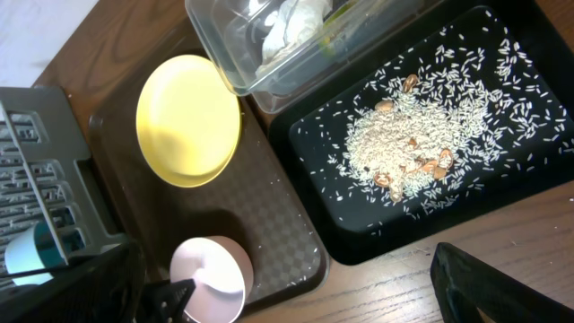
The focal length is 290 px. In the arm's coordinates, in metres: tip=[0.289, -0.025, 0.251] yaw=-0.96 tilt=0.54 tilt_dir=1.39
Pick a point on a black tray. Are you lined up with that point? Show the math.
Black tray: at (352, 242)
Going straight down, the gripper lands at: (373, 180)
Error right in the image ≈ -0.025 m
Error up in the image ≈ -0.077 m
Image right, in the arm's axes = (cos(yaw), sin(yaw)) = (cos(-0.96), sin(-0.96)) = (0.574, -0.819)
Image up, in the arm's axes = (-sin(yaw), cos(yaw)) = (0.819, 0.574)
Move = error right * image right + error up * image up = -0.025 * (0.574, -0.819) + (-0.077) * (0.819, 0.574) = (-0.077, -0.024) m
Target = tip + move = (0.289, -0.025) + (-0.077, -0.024) = (0.212, -0.049) m
Distance to move = sqrt((-0.077)^2 + (-0.024)^2) = 0.081 m
Lined up (within 0.02 m)? 0.081 >= 0.02, so no
